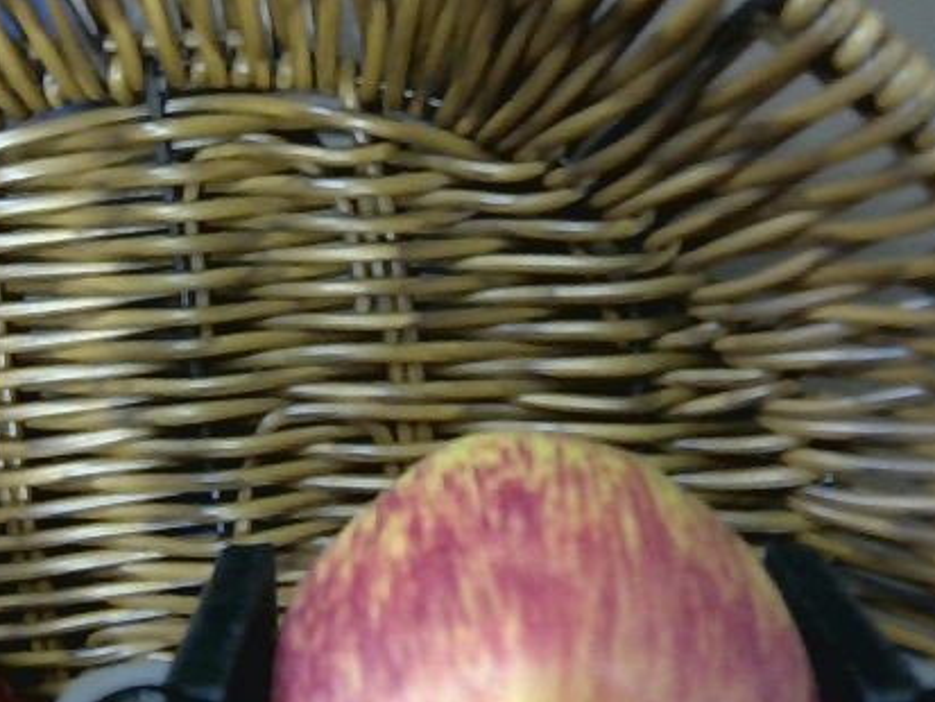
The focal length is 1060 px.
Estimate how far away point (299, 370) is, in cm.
19.5
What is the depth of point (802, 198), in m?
0.181
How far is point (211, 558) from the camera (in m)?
0.198
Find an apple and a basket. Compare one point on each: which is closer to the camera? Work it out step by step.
Apple: at (535, 623), depth ≈ 11.0 cm
Basket: at (193, 139), depth ≈ 19.0 cm
Compare the depths: 11.0 < 19.0
Answer: apple
